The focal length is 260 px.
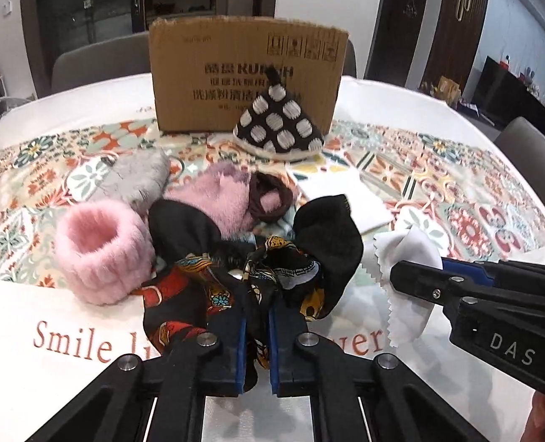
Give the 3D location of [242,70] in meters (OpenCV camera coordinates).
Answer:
(-0.032, -0.172, 0.257)

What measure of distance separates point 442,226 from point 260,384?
0.25m

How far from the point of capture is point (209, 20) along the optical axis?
0.21 metres

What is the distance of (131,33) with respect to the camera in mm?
1044

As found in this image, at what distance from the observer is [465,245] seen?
0.778 feet

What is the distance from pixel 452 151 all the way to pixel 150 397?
546mm

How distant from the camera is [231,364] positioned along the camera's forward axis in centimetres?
6.9

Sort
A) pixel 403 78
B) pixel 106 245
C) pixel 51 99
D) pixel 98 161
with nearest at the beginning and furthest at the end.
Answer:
1. pixel 106 245
2. pixel 98 161
3. pixel 51 99
4. pixel 403 78

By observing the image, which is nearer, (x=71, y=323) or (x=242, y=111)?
(x=71, y=323)

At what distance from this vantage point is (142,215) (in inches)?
8.13

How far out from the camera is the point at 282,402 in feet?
0.43

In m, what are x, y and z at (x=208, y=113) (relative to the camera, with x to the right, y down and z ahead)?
(-0.078, -0.135, 0.296)

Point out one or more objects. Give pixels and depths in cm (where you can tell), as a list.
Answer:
- cardboard box (247, 74): 26.1 cm
- grey pouch (134, 178): 22.0 cm
- pink fuzzy sock (214, 204): 20.5 cm
- black dotted cone-shaped pouch (281, 124): 26.5 cm
- black patterned silk scarf (260, 258)
- pink fluffy cuff (105, 250): 13.4 cm

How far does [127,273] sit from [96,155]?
0.707ft

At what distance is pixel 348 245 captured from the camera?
134 mm

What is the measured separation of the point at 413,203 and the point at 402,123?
0.830ft

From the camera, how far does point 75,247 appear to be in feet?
0.45

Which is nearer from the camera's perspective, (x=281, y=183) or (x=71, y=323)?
(x=71, y=323)
